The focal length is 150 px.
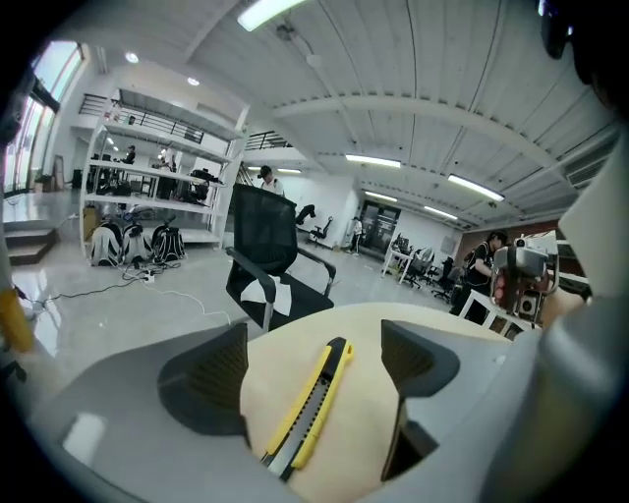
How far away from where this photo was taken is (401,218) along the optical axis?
525.5cm

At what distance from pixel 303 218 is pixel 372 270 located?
2.933 meters

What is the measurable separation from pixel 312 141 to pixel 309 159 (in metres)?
0.705

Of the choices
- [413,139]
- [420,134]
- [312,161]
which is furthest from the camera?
[312,161]

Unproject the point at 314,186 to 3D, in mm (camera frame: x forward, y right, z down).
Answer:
(5234, 36, -2372)

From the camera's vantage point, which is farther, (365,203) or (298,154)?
(365,203)

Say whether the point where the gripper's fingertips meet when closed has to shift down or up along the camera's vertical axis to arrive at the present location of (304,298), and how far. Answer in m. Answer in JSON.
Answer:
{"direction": "down", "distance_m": 0.224}

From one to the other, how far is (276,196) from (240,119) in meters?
2.559

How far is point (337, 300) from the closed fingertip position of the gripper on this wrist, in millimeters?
2047

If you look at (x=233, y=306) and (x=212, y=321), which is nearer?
(x=212, y=321)

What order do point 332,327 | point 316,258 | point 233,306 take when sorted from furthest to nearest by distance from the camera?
1. point 233,306
2. point 316,258
3. point 332,327

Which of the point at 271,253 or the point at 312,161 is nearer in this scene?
the point at 271,253

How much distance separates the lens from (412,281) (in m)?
3.557

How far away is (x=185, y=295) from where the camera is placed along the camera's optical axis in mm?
1003

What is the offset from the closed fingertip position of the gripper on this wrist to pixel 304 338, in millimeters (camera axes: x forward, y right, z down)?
(87, -22, 75)

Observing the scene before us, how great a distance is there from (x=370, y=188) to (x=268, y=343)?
592.0 cm

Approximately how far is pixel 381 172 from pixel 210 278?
459.8 cm

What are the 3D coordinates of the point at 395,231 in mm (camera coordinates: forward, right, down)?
(5412, 3211, -748)

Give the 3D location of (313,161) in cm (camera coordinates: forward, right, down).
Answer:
(420.4, -3.0, -274.9)

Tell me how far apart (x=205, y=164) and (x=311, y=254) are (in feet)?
22.940

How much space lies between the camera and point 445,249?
4.725m

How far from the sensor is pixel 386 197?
192.67 inches

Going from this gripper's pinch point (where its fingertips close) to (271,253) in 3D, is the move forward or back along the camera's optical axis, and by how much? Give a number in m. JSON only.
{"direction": "forward", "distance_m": 0.771}

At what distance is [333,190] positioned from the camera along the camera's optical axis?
5012 millimetres

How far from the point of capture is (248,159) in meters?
5.357

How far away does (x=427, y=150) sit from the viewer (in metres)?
2.095

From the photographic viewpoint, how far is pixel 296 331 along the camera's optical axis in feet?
0.667
